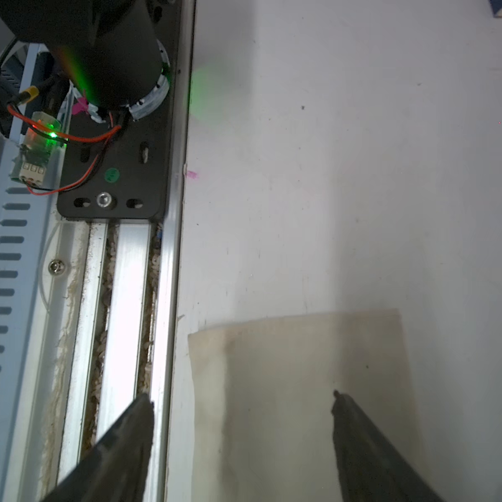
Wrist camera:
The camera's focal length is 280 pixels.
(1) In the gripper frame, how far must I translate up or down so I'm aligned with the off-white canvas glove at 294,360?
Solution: down by 3.9 cm
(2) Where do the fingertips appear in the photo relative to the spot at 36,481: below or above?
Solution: above
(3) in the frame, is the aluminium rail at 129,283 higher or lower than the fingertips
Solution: higher
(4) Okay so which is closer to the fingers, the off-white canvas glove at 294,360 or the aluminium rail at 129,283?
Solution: the off-white canvas glove
